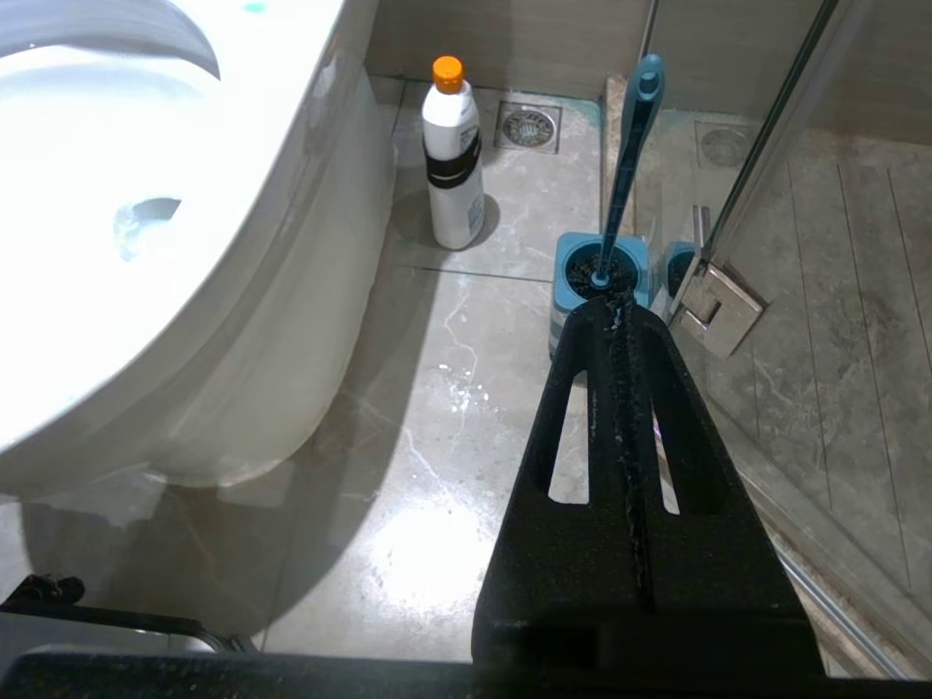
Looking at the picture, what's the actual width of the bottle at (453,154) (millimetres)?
70 millimetres
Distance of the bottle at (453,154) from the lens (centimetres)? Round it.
71 centimetres
